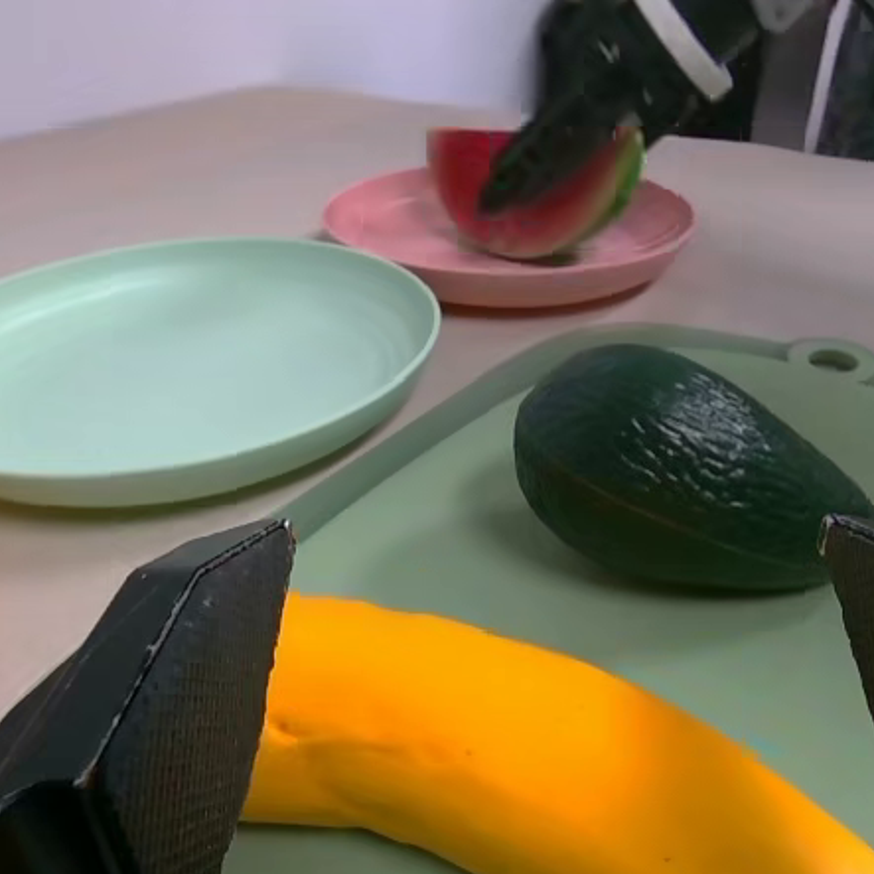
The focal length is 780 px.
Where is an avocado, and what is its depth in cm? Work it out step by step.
Pixel: (654, 464)
Edge pixels: (621, 575), (743, 393)
Size in the image = √((743 − 621)² + (575 − 393)²) = 219 px
Physical size ≈ 5.3 cm
Depth = focal length × physical size ÷ size in the image = 780 × 5.3 ÷ 219 = 18.9 cm
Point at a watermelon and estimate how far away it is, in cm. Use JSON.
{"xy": [549, 227], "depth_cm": 36.5}
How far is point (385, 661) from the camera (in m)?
0.138
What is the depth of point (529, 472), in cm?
19.0
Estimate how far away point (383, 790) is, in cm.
13.1
